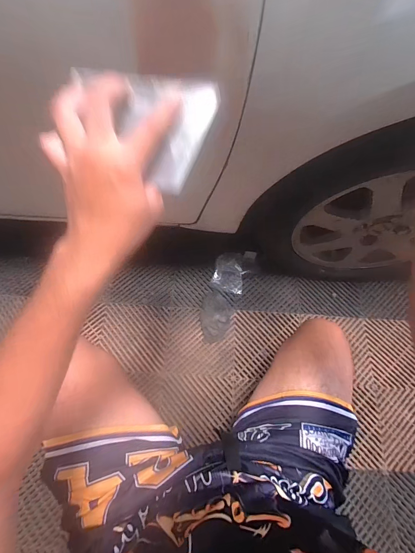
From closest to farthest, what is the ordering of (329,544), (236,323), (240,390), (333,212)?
(329,544), (333,212), (240,390), (236,323)

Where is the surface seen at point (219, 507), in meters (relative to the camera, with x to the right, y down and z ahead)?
(0.015, 0.282, 0.344)

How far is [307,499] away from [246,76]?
606 mm

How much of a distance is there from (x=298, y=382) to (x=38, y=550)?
734 millimetres

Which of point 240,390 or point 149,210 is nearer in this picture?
point 149,210

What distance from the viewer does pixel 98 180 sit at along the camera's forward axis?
0.762ft

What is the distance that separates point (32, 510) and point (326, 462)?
723 millimetres

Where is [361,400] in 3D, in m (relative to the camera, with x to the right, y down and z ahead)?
(0.431, 0.346, 0.786)

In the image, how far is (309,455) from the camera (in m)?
0.467

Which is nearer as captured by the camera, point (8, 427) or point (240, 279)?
point (8, 427)

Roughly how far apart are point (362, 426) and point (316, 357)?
37.2 cm

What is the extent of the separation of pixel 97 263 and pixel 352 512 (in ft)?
2.849

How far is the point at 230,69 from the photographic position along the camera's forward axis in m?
0.326

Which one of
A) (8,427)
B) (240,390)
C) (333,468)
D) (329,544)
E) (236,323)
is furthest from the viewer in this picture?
(236,323)

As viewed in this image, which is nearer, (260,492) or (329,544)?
(329,544)

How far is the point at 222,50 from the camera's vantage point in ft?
1.011

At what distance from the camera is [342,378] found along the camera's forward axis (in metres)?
0.563

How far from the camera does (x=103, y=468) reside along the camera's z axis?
48.4cm

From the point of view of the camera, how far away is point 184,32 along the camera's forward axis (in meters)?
0.298

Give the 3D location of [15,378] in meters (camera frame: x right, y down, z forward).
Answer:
(-0.161, 0.086, 0.236)

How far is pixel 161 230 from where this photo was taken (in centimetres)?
91.9

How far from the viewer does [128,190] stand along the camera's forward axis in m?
0.235

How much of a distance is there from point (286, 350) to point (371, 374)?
1.257ft
